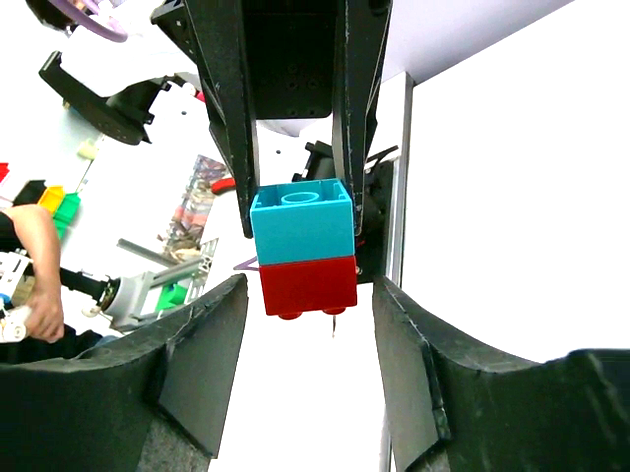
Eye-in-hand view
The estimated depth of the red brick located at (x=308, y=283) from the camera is 13 cm.
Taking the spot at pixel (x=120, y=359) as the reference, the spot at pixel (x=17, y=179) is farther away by 186 cm.
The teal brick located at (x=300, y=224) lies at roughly 12 cm from the camera.
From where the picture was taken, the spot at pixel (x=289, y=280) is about 13 cm away.
